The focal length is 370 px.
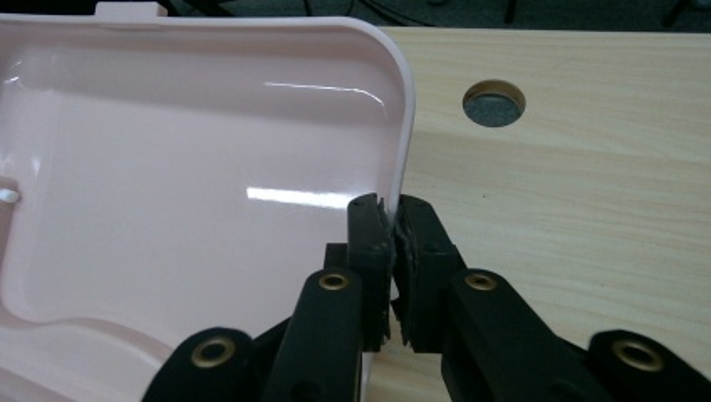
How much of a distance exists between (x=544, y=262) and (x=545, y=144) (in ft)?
0.300

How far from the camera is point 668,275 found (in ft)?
0.735

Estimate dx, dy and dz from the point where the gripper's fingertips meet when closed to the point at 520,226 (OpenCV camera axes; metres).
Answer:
(0.107, 0.012, 0.142)

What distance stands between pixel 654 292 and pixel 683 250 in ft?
0.113

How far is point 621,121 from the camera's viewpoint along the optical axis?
270 millimetres

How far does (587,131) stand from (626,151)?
0.029 meters

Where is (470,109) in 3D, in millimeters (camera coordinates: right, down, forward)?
(97, -76, 306)

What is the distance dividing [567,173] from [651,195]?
0.053 metres

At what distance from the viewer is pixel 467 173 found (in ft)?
0.915

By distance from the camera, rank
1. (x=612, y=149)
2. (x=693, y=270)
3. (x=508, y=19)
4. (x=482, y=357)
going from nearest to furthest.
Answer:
(x=482, y=357)
(x=693, y=270)
(x=612, y=149)
(x=508, y=19)

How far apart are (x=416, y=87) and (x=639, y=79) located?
0.562ft

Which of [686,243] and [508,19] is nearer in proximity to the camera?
[686,243]

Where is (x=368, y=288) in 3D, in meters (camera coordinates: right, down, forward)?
(0.003, 0.019, 0.076)

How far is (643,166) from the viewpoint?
25.3 centimetres

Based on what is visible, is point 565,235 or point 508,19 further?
point 508,19

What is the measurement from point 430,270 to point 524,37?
12.61 inches

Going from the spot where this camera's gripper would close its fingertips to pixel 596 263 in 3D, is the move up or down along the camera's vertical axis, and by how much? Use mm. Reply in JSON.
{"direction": "down", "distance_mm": 35}

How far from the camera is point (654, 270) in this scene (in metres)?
0.226

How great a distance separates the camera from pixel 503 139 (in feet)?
0.930

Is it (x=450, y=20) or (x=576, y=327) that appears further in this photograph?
(x=450, y=20)

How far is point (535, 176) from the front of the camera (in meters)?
0.266

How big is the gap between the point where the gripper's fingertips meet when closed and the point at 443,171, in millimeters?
184

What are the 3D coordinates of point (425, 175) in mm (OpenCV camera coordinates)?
(55, -20, 286)

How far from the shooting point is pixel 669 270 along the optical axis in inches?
8.85

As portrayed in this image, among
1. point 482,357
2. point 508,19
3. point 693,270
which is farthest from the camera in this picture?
point 508,19

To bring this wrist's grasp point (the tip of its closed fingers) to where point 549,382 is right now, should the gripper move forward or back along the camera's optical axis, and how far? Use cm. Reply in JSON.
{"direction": "back", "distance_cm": 6.5}

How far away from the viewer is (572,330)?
222mm
